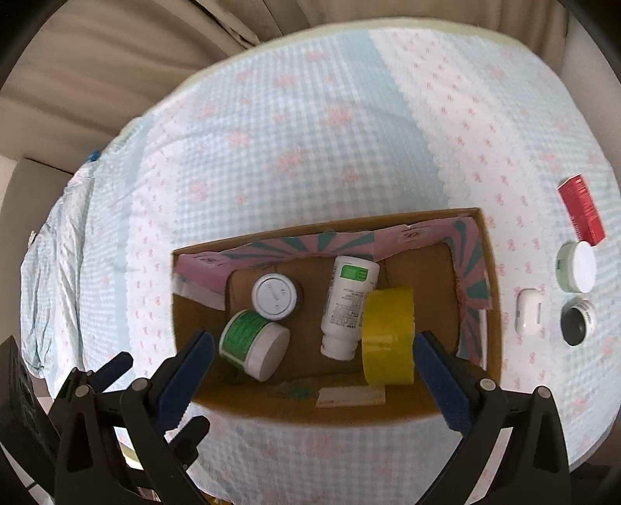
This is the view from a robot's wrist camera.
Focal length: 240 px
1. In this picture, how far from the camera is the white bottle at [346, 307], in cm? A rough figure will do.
The camera is 22 centimetres from the white bottle at [346, 307].
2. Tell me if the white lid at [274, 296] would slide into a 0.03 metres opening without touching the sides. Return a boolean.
false
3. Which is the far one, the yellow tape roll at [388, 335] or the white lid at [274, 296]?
Looks like the white lid.
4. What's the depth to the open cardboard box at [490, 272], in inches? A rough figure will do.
It's 6 inches away.
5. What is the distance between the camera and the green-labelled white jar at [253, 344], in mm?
Roughly 224 millimetres from the viewpoint.
